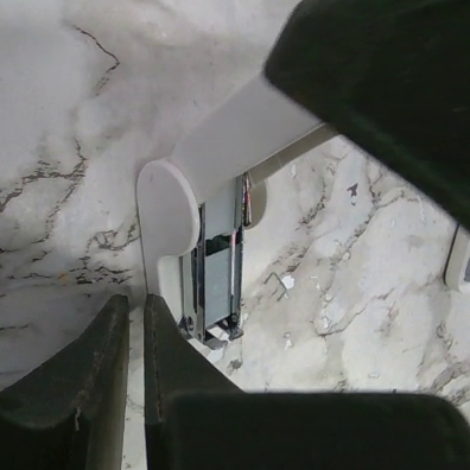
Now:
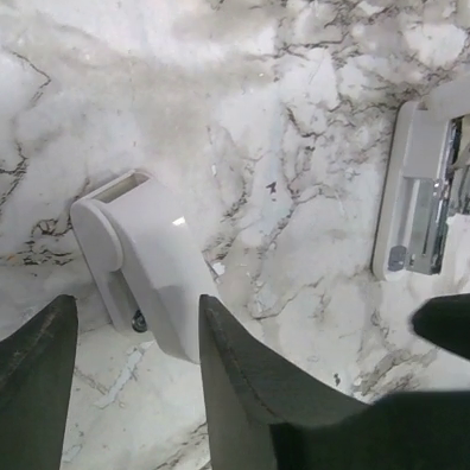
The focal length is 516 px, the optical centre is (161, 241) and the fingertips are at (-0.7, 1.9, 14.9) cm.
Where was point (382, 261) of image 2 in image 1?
[458, 270]
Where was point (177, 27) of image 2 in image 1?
out of view
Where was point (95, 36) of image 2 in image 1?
[174, 8]
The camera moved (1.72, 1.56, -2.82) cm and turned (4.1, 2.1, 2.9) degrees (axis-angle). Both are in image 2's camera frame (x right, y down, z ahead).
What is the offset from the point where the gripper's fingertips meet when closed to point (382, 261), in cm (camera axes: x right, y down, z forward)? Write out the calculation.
Match in image 1: (458, 270)
Lens distortion: small
With the camera's turn undone = (458, 270) rotated by (-4.1, -2.1, -2.9) degrees = (437, 292)
Disparity in x = 437 - 382 = 55 px
Pixels from centre = 437 - 161 = 276 px
Depth = (focal length * move right - pixels from centre * move ahead) / disparity = (516 * 1.72 - 276 * (-2.82)) / 55 = (887.52 - (-778.32)) / 55 = 1665.84 / 55 = 30.3 cm
Right of the camera = (x - centre x) * depth / focal length = (382 - 161) * 30.3 / 516 = 13.0 cm
Down from the camera = (y - centre y) * depth / focal length = (261 - 241) * 30.3 / 516 = 1.2 cm
Offset = (right, down, depth) - fingertips = (13.0, 1.2, 30.3) - (-0.7, 1.9, 14.9) = (13.7, -0.7, 15.4) cm
Between the fingers? no
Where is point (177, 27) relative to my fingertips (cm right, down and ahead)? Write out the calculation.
Match in image 1: out of view, so can't triangulate
Estimated depth ≈ 18.7 cm
Right of the camera = (x - centre x) * depth / focal length = (177 - 161) * 18.7 / 516 = 0.6 cm
Down from the camera = (y - centre y) * depth / focal length = (27 - 241) * 18.7 / 516 = -7.8 cm
Offset = (right, down, depth) - fingertips = (0.6, -7.8, 18.7) - (-0.7, 1.9, 14.9) = (1.3, -9.7, 3.8) cm
Between the fingers? no
